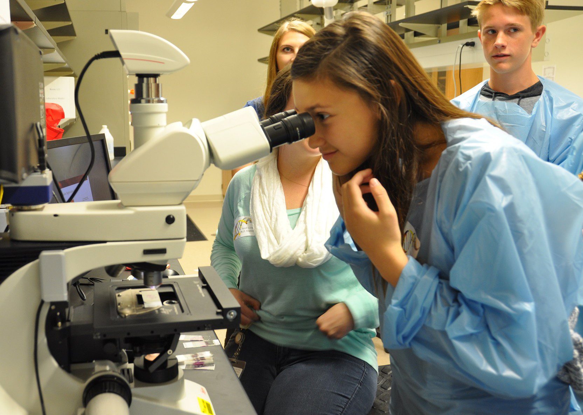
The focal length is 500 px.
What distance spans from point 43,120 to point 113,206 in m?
0.20

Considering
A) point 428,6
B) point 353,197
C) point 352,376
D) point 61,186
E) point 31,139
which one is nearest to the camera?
point 31,139

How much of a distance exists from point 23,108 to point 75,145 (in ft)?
3.42

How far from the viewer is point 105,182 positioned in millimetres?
1872

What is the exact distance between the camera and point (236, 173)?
164 cm

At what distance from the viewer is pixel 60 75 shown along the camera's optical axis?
14.4 ft

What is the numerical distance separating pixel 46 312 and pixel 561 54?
16.6ft

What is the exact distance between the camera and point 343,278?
4.63 ft

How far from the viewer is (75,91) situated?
857 mm

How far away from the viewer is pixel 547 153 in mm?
2104

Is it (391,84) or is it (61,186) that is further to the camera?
(61,186)

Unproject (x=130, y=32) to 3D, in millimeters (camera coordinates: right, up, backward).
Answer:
(-240, 261, -742)

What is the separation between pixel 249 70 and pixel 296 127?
6.78 m

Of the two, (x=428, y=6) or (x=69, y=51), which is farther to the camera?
(x=428, y=6)

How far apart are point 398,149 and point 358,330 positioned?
0.59 meters

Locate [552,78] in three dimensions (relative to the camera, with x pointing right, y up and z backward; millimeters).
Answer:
(2264, 1117, -4320)

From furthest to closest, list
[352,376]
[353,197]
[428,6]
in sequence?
[428,6], [352,376], [353,197]

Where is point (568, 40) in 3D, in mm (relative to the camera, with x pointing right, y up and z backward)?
(2532, 1525, -4551)

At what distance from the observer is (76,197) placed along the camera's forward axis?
1.62m

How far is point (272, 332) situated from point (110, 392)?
26.3 inches

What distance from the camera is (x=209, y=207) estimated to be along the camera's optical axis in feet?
23.1

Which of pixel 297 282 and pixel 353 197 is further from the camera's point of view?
pixel 297 282

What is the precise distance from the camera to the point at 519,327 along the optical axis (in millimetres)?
756
